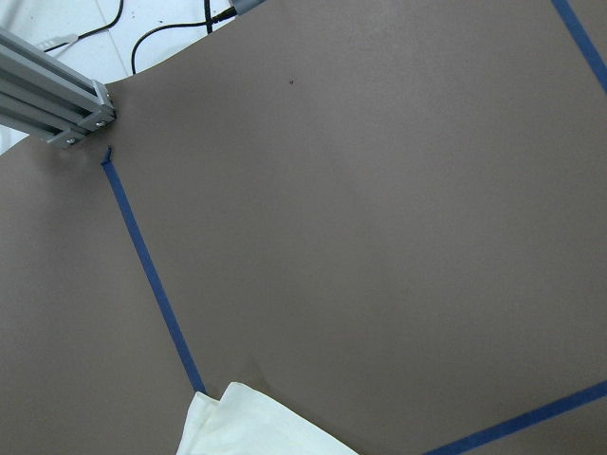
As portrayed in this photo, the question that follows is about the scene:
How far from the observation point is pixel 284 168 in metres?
0.375

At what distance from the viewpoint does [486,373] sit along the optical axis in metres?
0.332

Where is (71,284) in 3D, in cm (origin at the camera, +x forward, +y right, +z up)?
(40.4, -21.5, -5.4)

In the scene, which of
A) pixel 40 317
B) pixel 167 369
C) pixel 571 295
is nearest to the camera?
pixel 571 295

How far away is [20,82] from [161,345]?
0.233 m

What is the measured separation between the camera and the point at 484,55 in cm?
35.1

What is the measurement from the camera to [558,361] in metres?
0.323

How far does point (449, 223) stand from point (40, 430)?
15.97 inches

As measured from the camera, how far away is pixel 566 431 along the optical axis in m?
0.318

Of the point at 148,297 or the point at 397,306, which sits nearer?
the point at 397,306

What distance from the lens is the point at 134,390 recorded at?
0.385 metres

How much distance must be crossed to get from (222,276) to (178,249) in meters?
0.047

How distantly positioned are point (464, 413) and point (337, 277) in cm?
14.1

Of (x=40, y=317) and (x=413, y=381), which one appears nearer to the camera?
(x=413, y=381)

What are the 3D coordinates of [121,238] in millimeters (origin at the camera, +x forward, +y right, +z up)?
(399, -166, -11)

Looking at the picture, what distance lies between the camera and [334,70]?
37.3cm

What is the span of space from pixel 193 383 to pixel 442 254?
0.771 ft

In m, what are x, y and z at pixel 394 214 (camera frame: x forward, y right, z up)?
(0.355, 0.072, 0.009)

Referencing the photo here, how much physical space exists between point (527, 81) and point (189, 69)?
286 millimetres

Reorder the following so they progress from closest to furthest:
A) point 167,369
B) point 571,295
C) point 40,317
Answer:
1. point 571,295
2. point 167,369
3. point 40,317

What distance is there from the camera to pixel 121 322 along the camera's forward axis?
1.286 feet

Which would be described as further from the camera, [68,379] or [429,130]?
[68,379]

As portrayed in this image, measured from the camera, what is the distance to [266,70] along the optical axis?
38.5cm
